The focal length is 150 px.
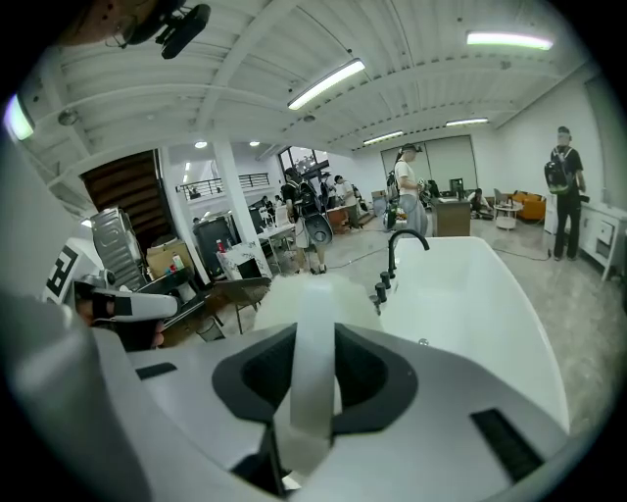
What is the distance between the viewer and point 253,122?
2054mm

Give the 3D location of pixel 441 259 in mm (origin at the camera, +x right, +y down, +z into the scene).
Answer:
(1035, 55, 1025)

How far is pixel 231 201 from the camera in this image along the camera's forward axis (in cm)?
211.6

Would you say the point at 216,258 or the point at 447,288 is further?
the point at 216,258

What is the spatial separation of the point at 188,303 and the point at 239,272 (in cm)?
86.0

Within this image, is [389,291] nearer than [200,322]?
Yes

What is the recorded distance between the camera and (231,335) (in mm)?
1377

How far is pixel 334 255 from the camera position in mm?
2842

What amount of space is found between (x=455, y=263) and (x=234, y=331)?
2.27 m

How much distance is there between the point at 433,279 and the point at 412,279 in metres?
0.19

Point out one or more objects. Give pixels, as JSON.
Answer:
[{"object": "flat white handle", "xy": [311, 378]}]

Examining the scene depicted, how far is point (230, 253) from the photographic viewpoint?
1700mm

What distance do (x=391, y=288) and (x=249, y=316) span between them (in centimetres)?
166.5

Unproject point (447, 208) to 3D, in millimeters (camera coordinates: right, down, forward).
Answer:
(1708, -584, 1537)

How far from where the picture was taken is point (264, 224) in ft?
9.06

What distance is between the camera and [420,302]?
103.2 cm

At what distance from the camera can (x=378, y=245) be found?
2.71 meters

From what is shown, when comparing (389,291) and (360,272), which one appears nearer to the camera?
(389,291)
